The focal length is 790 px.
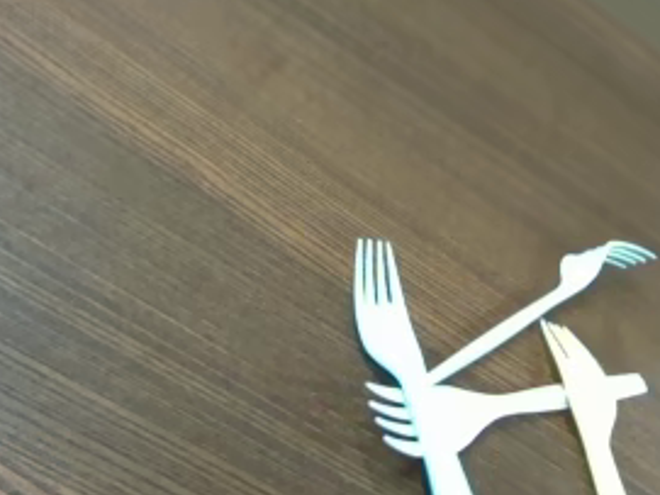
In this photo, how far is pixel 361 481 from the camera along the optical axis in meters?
0.25

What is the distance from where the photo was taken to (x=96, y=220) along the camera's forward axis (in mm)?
265

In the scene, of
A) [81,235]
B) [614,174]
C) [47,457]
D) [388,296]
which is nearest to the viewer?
[47,457]

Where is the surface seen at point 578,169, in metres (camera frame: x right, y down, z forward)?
(0.139, -0.043, 0.432)

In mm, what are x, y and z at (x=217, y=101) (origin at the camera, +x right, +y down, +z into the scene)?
(-45, -60, 327)

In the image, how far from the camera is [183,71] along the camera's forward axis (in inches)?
12.93

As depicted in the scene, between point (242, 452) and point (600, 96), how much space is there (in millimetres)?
364

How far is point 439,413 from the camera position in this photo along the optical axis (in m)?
0.28

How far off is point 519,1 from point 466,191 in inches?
8.57

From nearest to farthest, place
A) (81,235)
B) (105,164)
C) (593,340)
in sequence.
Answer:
(81,235) → (105,164) → (593,340)

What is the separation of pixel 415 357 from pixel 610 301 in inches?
5.47

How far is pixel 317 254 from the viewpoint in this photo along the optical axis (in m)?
0.30

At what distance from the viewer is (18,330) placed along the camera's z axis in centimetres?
23.1

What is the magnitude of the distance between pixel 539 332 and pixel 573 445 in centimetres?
5.1

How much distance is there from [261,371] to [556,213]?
20.3 cm

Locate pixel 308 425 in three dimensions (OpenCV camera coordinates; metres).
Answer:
(-0.007, 0.057, 0.257)

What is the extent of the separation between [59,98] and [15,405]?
120 millimetres

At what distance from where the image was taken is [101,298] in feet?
0.82

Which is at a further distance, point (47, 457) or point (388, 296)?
point (388, 296)

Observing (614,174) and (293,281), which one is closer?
(293,281)

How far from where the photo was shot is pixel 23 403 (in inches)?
8.64

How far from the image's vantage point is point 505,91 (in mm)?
444

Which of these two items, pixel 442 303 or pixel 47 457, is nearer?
pixel 47 457
